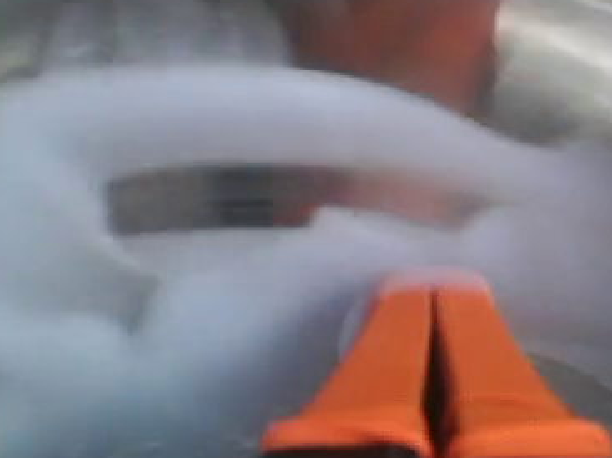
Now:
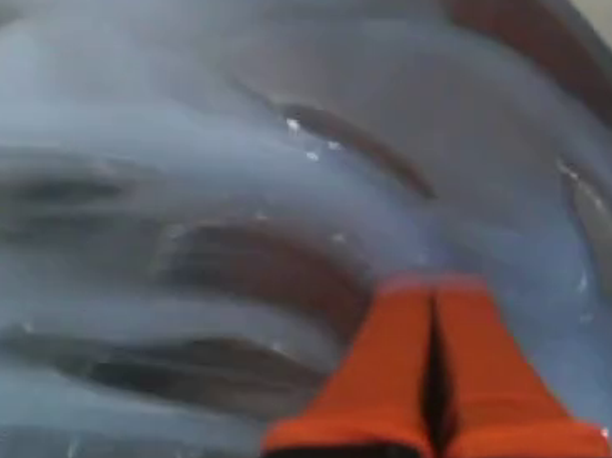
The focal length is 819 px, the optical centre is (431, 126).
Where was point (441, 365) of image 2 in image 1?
on the gripper
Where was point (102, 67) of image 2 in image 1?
[532, 248]
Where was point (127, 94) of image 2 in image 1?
[546, 271]
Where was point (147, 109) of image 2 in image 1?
[559, 285]
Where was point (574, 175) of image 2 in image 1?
out of view
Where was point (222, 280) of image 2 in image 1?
hidden
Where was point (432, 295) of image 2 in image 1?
on the gripper
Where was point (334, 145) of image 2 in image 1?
out of view
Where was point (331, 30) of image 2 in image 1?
out of view
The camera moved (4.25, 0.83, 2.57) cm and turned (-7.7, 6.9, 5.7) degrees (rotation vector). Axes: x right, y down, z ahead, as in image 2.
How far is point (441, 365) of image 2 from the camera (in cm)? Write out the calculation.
Match in image 1: it moves with the camera, so can't triangulate
Depth ≈ 10.1 cm
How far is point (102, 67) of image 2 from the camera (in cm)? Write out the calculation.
Match in image 1: (532, 248)
Lens distortion: small
Corrected for the turn = (532, 248) rotated by (7.7, -6.9, -5.7) degrees = (438, 131)
Shift in x = 438 - 102 = 336 px
Pixels from centre = 438 - 431 = 7 px
Depth = (focal length * move right - pixels from centre * move ahead) / shift = (819 * 4.25 - 7 * 2.57) / 336 = (3480.75 - 17.99) / 336 = 3462.76 / 336 = 10.3 cm
